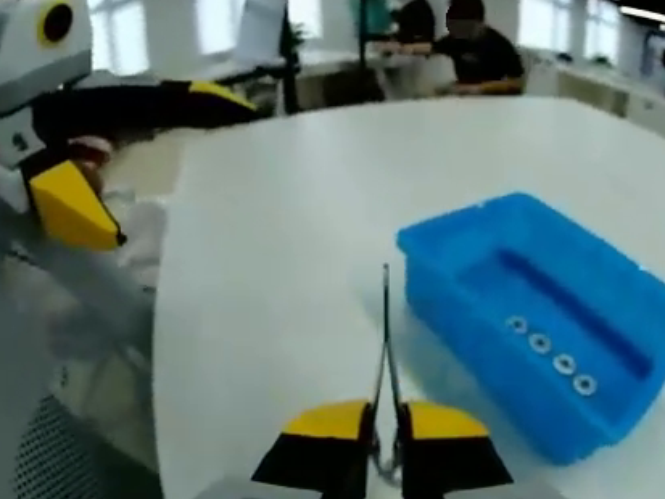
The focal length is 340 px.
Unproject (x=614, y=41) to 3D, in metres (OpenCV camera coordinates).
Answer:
(4.437, -3.420, 3.295)

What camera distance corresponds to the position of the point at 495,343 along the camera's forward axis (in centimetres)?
14.8

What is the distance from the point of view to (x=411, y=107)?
69.1 cm

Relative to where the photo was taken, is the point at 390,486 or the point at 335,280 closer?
the point at 390,486

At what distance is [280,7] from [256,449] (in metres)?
0.749

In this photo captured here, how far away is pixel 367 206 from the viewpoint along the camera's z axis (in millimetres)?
340

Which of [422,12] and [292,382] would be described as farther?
[422,12]

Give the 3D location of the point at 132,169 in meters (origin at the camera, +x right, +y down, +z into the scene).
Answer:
(-1.795, -0.667, 2.594)

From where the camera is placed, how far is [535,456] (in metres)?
0.126

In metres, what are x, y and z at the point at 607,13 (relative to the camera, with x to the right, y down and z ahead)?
(4.140, -3.727, 3.003)

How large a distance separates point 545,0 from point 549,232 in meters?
5.225

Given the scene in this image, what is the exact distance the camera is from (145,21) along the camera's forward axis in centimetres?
258.8

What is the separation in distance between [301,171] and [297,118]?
0.294 m

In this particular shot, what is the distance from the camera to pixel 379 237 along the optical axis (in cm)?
29.3

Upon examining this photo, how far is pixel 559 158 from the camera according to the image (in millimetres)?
423

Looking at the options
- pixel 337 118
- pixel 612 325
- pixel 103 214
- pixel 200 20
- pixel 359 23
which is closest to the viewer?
pixel 103 214

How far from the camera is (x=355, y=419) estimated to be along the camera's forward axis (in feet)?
0.286

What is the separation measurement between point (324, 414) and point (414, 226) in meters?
0.142

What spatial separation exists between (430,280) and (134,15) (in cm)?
403.2

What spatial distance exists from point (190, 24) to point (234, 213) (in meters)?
3.592

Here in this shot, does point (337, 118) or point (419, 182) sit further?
point (337, 118)

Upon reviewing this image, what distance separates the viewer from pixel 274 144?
53.1 centimetres

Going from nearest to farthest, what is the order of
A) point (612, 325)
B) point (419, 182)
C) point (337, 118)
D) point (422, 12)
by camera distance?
point (612, 325) → point (419, 182) → point (337, 118) → point (422, 12)
